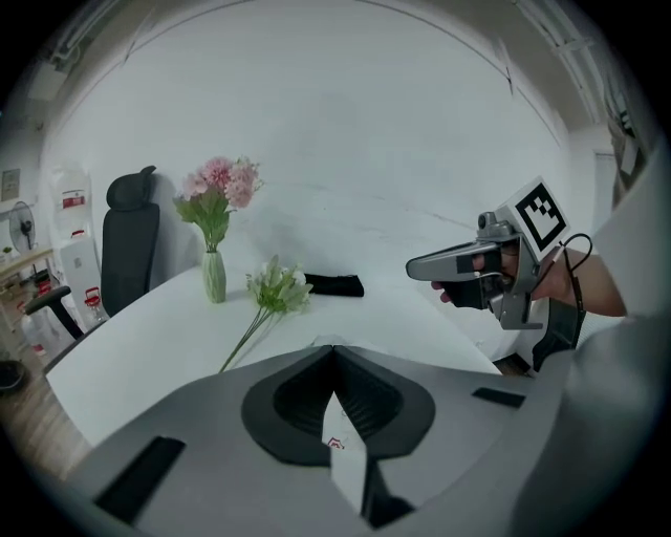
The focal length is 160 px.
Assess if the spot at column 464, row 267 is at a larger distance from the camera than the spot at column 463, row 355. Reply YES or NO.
NO

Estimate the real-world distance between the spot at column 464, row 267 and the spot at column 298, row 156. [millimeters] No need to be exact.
About 528 mm

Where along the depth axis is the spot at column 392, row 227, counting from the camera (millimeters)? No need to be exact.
About 532 mm

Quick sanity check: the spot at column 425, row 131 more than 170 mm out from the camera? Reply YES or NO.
YES

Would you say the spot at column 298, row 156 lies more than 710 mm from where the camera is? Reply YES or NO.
NO

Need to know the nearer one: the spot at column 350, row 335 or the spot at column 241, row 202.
The spot at column 241, row 202

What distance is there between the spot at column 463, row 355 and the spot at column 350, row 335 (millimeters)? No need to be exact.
About 285 mm

